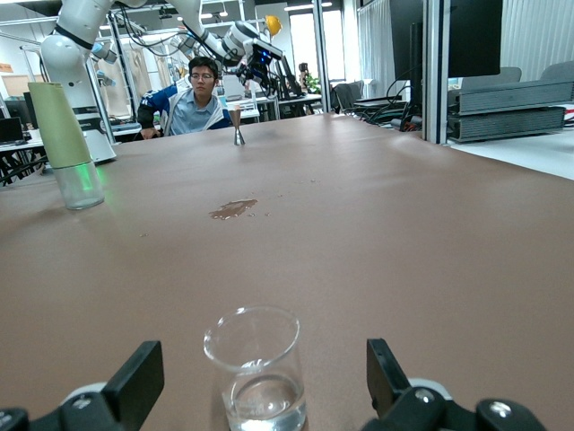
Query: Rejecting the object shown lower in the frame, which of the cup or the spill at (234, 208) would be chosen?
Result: the spill
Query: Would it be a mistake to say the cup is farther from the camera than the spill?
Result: yes
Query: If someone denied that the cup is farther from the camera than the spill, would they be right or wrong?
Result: right
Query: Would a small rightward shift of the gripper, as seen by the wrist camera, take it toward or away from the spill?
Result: away from
